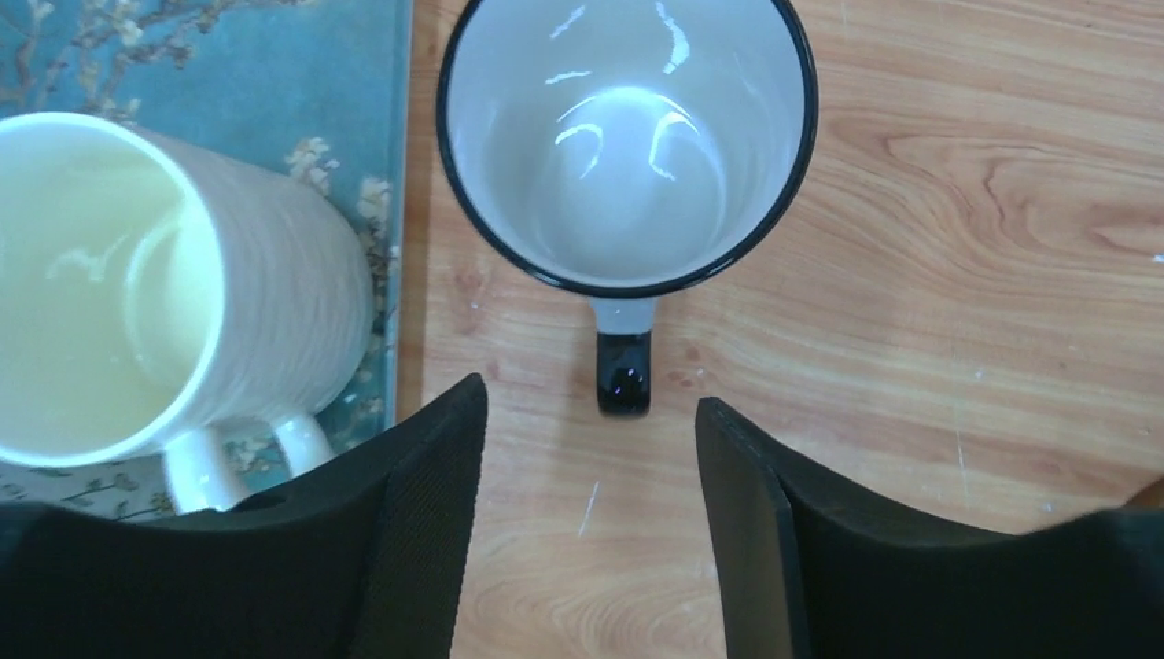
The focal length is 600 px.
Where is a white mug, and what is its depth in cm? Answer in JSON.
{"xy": [187, 278], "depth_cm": 23.1}
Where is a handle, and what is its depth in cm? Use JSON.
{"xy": [623, 316], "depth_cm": 14.2}
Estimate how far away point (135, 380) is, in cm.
21.9
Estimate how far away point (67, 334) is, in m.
0.198
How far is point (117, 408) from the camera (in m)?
0.202
